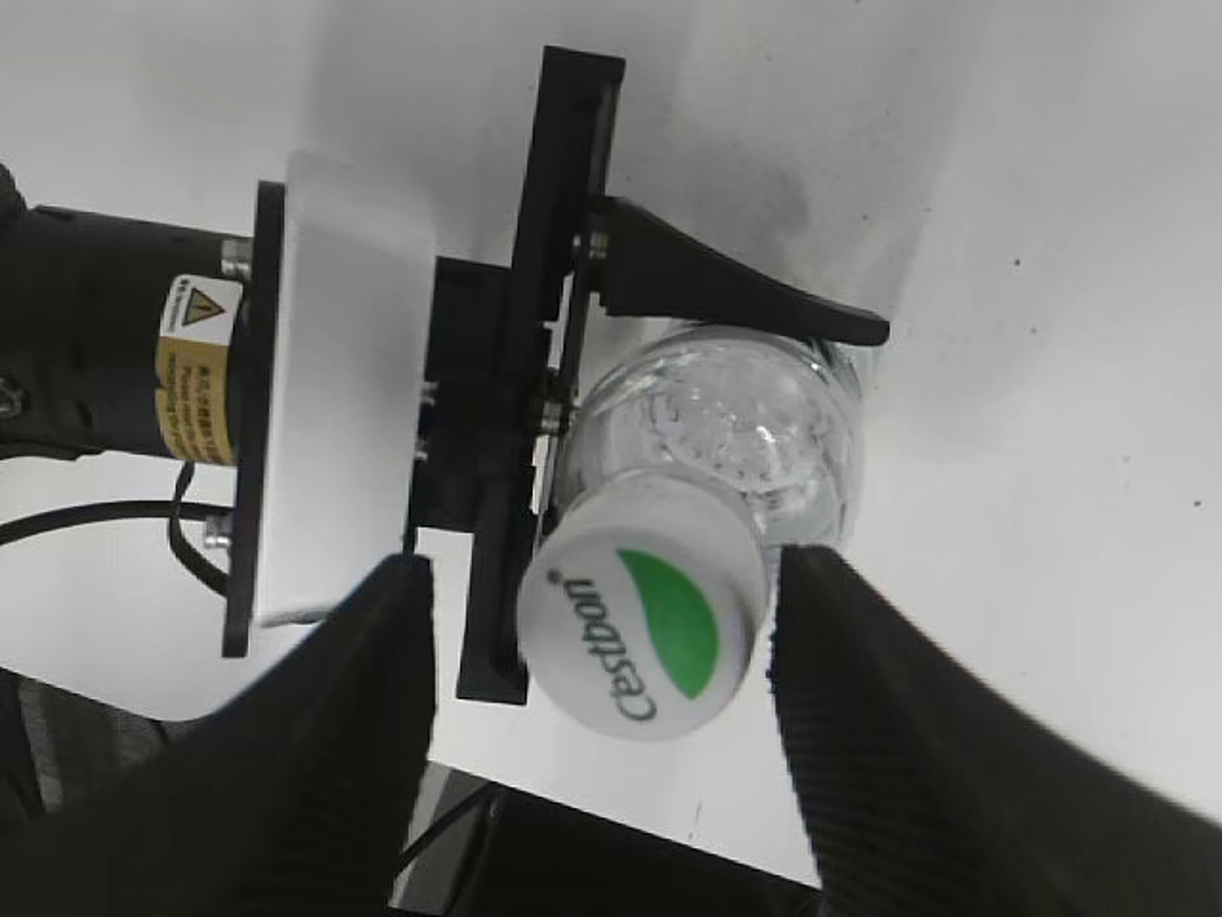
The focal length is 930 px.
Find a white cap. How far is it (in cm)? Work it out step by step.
Pixel: (642, 600)
Edges: (599, 731), (683, 479)
Size in pixels = √((683 - 599)² + (731 - 479)²) = 266 px
Real size ≈ 3.8 cm
Depth = focal length · real size / size in pixels = 930 · 3.8 / 266 = 13.3 cm
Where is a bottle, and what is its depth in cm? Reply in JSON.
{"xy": [711, 457], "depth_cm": 18.7}
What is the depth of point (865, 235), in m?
0.28
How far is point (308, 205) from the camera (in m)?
0.15
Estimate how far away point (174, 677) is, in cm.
40.1
